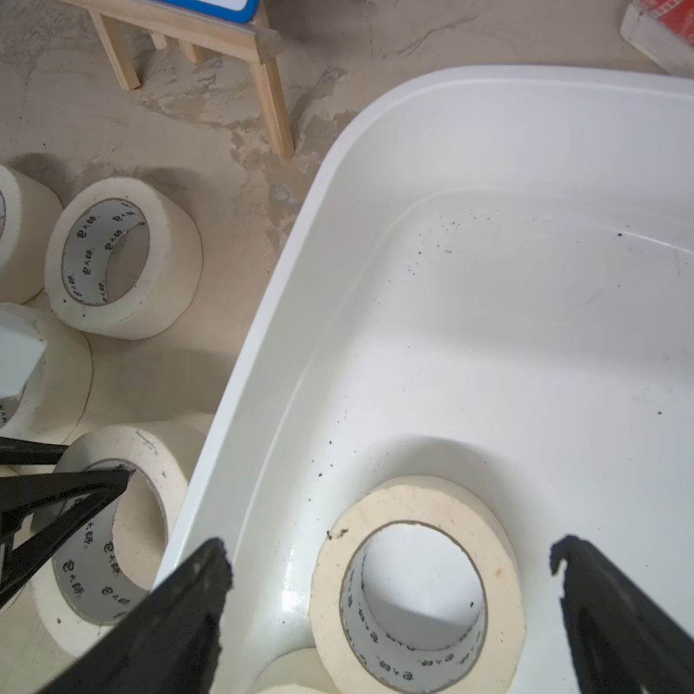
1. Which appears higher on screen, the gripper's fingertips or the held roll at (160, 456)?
The held roll at (160, 456) is higher in the photo.
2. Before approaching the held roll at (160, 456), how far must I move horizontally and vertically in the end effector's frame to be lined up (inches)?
It's 5.4 inches to the left and 2.6 inches down.
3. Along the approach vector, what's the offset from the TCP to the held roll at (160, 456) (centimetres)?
About 11.0 centimetres, forward only.
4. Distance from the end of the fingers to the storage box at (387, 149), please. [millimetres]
My estimate: 217 millimetres.
